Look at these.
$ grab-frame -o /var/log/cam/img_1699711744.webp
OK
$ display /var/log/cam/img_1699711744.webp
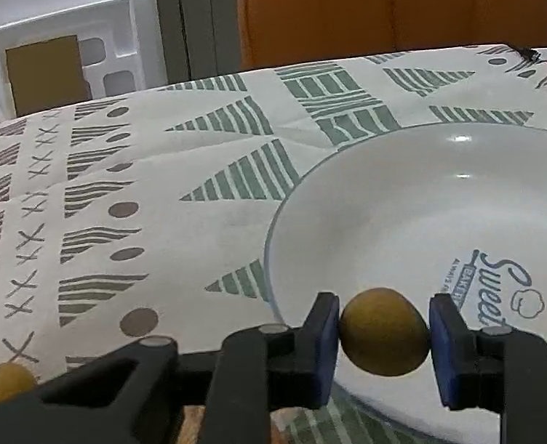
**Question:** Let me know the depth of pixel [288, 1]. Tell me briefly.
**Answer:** Roughly 60.0 cm.

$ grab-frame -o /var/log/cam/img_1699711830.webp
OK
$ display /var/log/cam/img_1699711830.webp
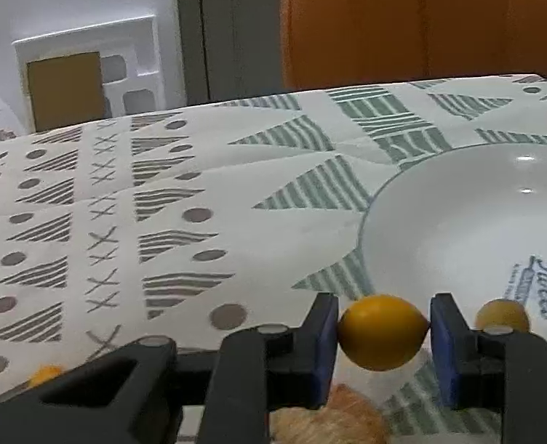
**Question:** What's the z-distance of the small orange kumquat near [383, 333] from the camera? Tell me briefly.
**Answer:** The depth is 13.9 cm.

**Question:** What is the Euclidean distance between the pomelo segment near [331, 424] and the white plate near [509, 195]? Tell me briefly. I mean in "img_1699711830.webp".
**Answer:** They're about 18.4 cm apart.

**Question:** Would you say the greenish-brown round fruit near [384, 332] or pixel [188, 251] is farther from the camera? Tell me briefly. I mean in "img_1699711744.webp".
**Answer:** pixel [188, 251]

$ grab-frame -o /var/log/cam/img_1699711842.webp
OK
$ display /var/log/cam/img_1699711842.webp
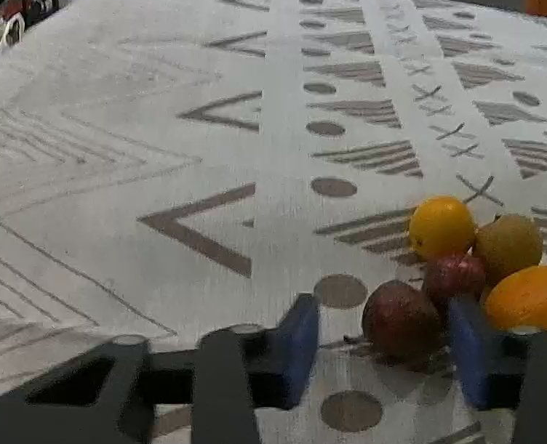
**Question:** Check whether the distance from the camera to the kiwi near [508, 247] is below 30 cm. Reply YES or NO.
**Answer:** YES

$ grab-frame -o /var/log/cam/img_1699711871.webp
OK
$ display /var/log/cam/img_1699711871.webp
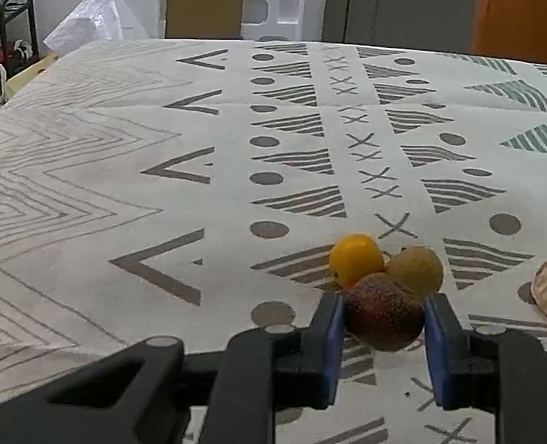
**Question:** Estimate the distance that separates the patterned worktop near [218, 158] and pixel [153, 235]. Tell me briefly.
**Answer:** Looks like 7.6 cm.

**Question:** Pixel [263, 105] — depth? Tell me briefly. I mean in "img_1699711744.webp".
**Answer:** 39.9 cm, roughly.

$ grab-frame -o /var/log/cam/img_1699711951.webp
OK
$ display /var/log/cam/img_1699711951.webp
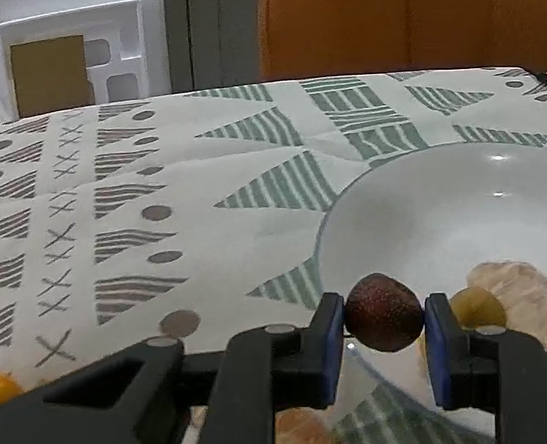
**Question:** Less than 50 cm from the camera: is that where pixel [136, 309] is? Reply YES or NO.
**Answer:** YES

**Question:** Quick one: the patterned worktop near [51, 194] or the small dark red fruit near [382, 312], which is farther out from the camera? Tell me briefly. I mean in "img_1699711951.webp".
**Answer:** Farther: the patterned worktop

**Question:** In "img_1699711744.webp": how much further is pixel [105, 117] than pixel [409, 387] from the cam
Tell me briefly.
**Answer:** 22.2 cm.

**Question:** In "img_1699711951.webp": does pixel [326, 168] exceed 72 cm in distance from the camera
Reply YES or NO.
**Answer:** NO

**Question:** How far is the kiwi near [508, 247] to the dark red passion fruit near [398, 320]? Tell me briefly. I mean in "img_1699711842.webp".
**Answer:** roughly 5.3 cm

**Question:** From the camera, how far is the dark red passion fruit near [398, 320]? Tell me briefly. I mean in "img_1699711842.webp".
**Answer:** The depth is 15.7 cm.

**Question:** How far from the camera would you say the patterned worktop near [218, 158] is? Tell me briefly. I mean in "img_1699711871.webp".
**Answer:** The camera is 31.7 cm from the patterned worktop near [218, 158].

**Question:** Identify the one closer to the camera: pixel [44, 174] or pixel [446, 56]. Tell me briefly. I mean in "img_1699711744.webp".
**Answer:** Closer: pixel [44, 174]

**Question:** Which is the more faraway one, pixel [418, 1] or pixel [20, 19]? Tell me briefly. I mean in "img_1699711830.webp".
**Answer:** Looks like pixel [20, 19].

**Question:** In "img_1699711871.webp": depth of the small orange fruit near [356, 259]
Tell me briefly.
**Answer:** About 22.9 cm.

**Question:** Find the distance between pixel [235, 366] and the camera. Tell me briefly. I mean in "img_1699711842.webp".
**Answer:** It's about 9.1 cm away.

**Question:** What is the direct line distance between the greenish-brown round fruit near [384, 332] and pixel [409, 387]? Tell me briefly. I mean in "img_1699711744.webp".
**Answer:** About 8.2 cm apart.

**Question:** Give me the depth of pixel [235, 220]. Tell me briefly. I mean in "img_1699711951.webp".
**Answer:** 31.0 cm, roughly.

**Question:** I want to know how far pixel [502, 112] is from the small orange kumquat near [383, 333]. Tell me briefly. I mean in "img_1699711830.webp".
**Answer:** That's roughly 35.0 cm.

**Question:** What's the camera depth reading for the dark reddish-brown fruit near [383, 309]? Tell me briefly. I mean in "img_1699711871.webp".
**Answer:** Roughly 14.4 cm.

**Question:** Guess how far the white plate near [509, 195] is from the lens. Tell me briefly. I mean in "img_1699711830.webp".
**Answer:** Close to 30.1 cm.

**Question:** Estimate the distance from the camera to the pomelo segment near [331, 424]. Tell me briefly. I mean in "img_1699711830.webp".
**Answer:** Its depth is about 19.7 cm.

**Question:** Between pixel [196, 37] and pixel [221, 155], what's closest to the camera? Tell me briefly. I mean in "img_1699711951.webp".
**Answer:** Pixel [221, 155], I think.

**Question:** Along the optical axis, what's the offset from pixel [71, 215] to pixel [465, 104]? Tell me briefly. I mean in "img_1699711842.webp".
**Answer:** 7.6 cm, approximately.

